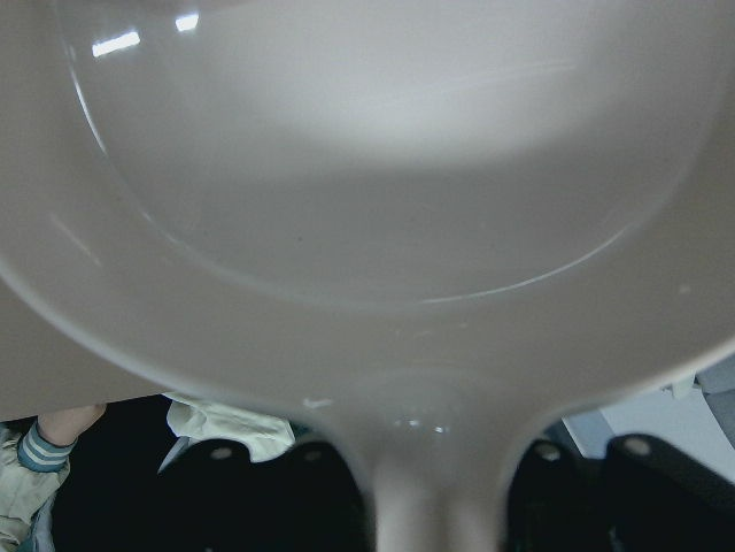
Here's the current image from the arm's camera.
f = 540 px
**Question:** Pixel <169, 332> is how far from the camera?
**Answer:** 141 millimetres.

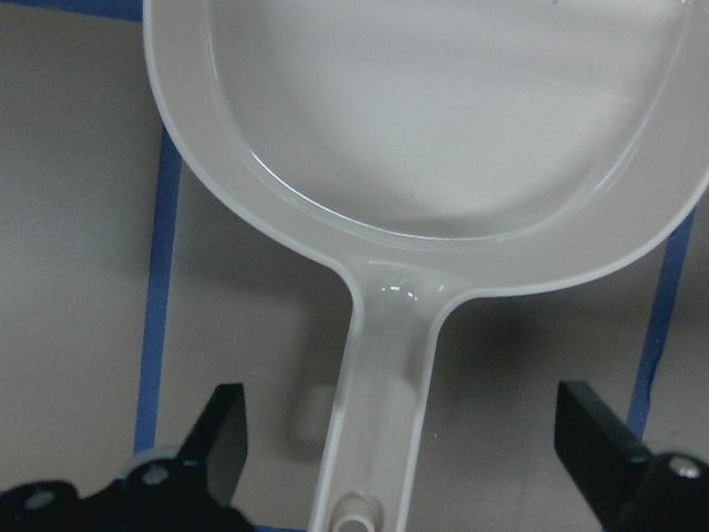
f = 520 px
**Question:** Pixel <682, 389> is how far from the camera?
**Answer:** 253 millimetres.

